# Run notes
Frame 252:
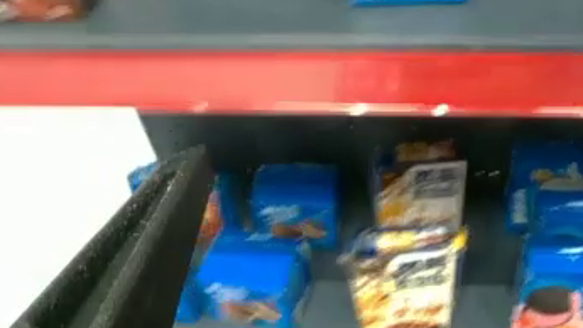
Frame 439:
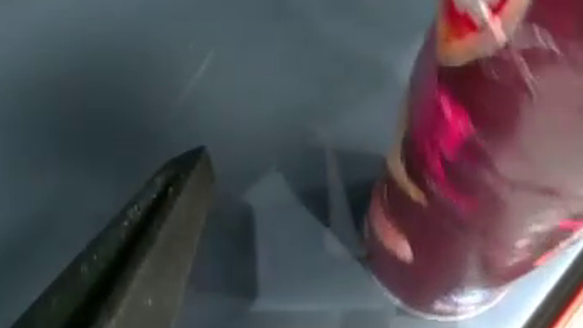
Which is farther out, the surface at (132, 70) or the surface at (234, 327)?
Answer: The surface at (132, 70), it's more distant.
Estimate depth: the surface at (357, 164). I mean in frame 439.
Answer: The camera is 21.6 centimetres from the surface at (357, 164).
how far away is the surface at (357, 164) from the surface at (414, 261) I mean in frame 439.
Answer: About 6.8 centimetres, straight-line.
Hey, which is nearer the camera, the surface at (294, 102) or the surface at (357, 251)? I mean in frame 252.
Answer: The surface at (294, 102) is nearer the lens.
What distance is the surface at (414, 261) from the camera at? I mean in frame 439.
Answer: Its depth is about 15.4 centimetres.
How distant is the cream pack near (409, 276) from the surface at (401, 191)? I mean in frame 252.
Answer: Roughly 12.5 centimetres.
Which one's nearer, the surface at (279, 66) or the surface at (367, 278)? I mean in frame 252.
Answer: Looks like the surface at (279, 66).
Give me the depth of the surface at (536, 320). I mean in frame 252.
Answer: I'd estimate 57.5 centimetres.
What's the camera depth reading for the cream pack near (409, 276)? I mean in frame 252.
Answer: 55.4 centimetres from the camera.
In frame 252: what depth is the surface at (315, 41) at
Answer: The camera is 35.7 centimetres from the surface at (315, 41).
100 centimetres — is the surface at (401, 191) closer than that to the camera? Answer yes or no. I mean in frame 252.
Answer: Yes.
